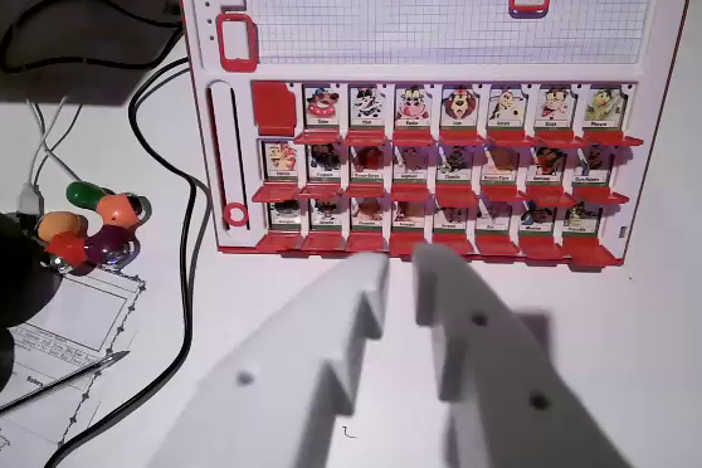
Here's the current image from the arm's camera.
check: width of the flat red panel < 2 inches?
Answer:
Yes
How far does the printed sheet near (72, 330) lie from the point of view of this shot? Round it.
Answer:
Around 13 inches
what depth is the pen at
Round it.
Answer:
Around 12 inches
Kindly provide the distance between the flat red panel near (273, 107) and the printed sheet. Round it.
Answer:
Around 9 inches
